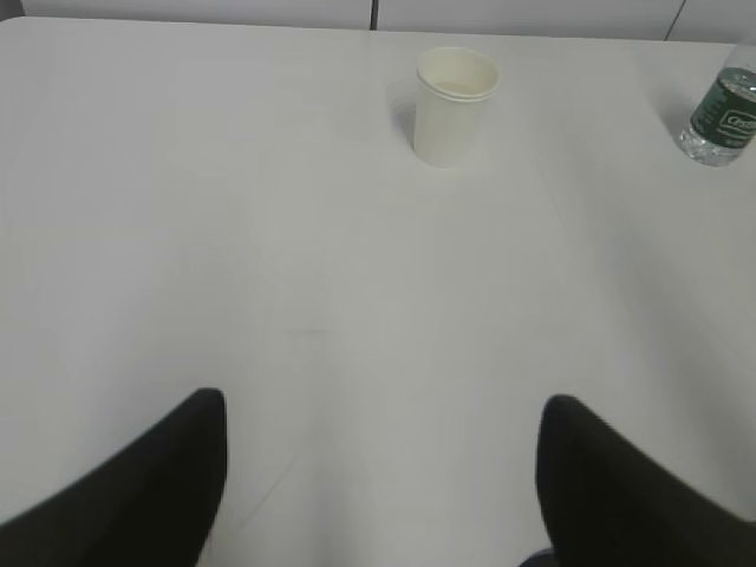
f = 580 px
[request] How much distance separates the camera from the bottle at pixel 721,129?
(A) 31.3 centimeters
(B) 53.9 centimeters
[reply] B
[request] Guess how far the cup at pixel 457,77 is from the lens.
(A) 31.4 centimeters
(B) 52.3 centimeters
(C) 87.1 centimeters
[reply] B
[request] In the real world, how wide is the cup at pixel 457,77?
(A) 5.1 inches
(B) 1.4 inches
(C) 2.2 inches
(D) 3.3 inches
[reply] C
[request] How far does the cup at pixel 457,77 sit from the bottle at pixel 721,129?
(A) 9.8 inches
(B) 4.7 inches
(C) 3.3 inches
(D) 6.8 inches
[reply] A
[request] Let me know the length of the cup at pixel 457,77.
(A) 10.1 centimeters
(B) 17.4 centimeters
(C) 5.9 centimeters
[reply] A
